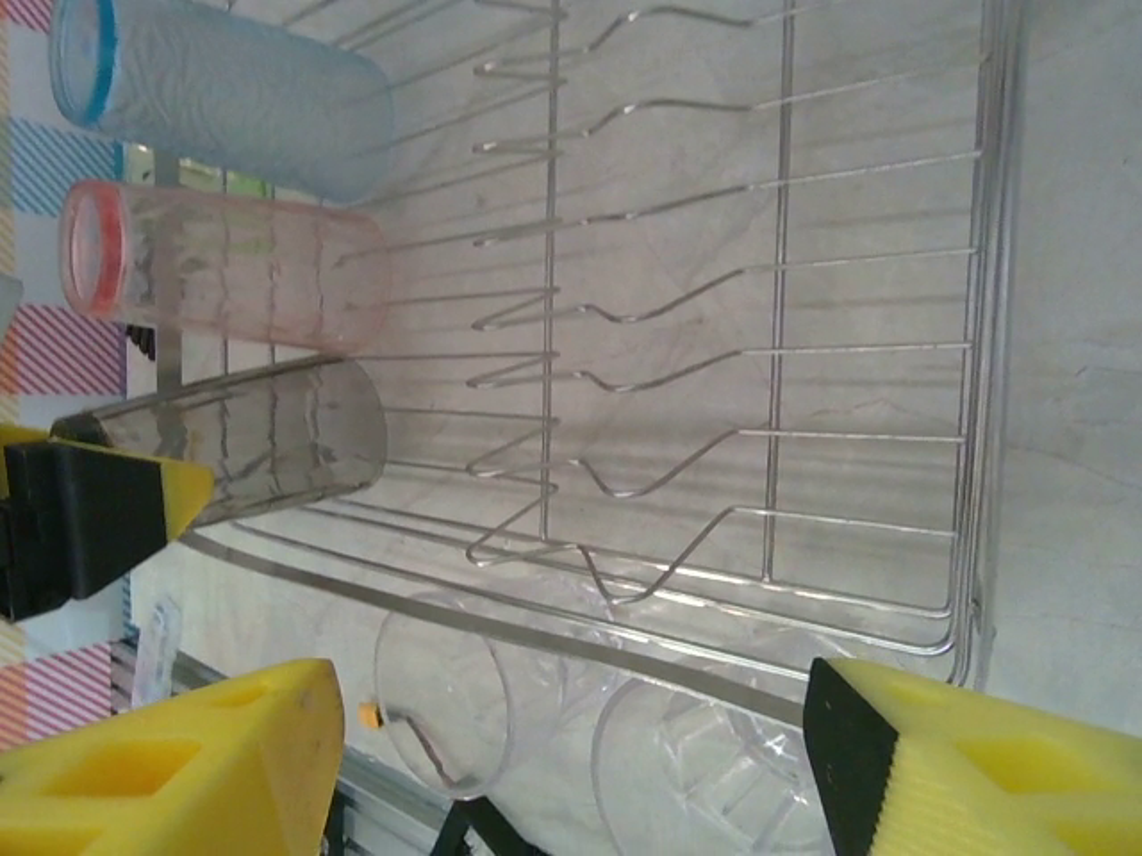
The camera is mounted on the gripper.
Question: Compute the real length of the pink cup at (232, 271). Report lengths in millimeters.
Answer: I'd guess 167 mm.

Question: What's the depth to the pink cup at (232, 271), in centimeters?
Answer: It's roughly 33.5 cm from the lens.

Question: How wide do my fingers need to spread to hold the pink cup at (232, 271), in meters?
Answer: Approximately 0.068 m.

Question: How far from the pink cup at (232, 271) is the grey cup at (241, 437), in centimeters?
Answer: approx 8.2 cm

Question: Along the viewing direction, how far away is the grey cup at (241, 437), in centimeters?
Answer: The camera is 35.2 cm from the grey cup at (241, 437).

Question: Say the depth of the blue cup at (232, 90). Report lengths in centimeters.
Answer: Looks like 32.1 cm.

